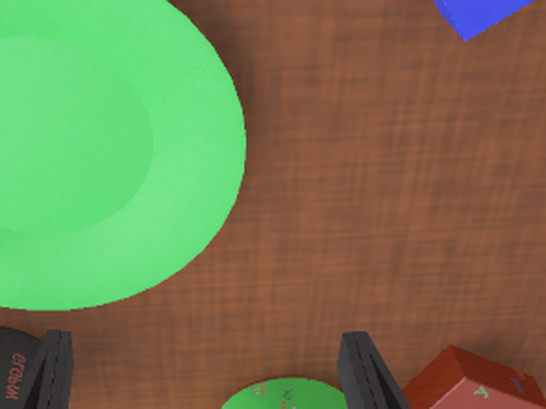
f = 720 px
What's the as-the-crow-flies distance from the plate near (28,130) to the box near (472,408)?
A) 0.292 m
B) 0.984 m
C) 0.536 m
A)
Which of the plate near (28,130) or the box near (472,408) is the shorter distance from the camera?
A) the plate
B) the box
A)
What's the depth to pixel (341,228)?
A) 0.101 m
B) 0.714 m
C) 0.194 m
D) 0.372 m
D)
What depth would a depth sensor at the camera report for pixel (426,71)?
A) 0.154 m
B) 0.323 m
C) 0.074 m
B)
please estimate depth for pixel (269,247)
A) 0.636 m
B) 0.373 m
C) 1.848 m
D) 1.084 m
B)
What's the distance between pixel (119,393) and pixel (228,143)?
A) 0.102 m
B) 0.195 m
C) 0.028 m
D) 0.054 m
B)
